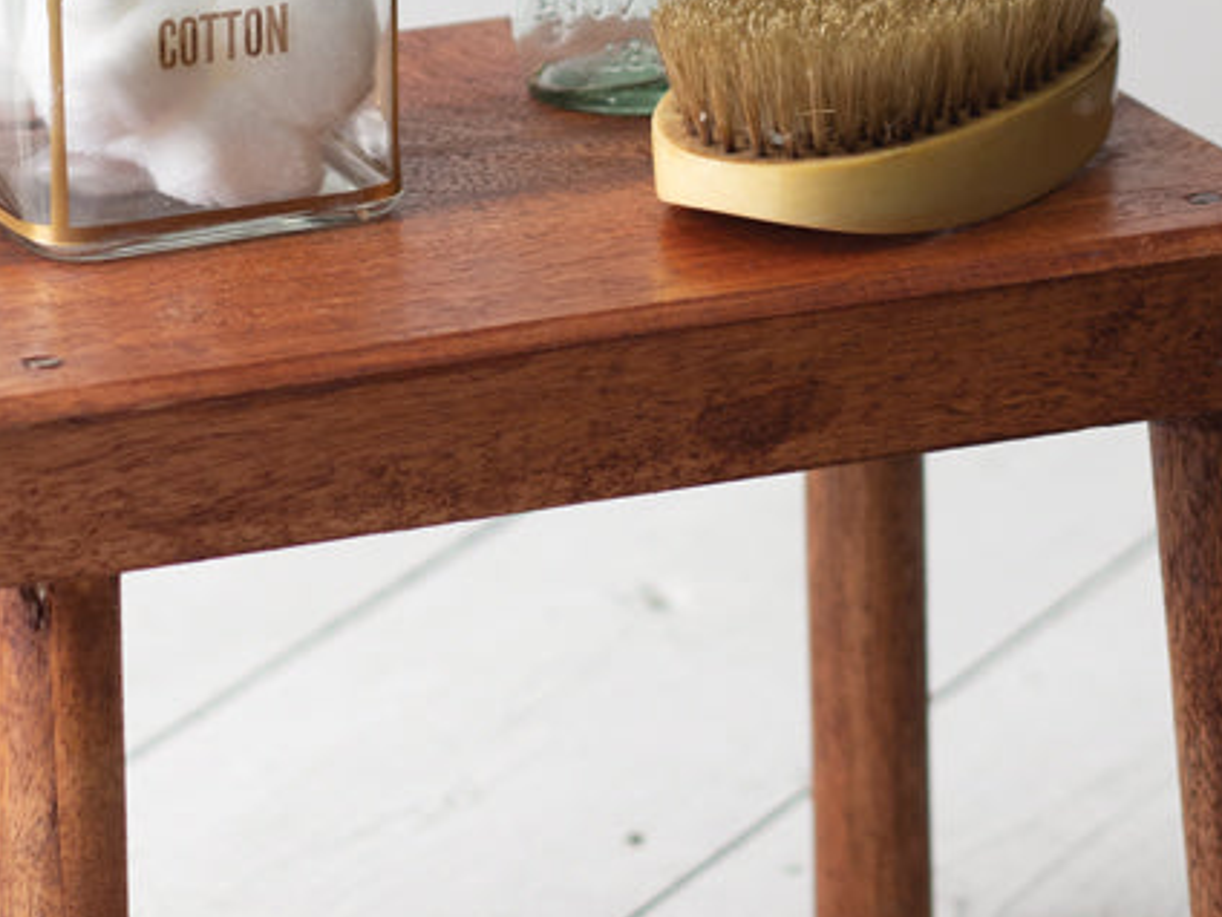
(1) Say the depth of the point at (x=136, y=240). No need to be exact.
Solution: 5 ft
(2) From where the camera is, is the point at (x=984, y=177) the more distant one compared to the point at (x=341, y=794)? (yes/no)
Solution: No
(3) How far from the camera would you say the scrub brush is? No need to be exact.
Solution: 5 ft
(4) Camera-to-point at (x=514, y=321) range? No need to be exact.
Solution: 5 ft
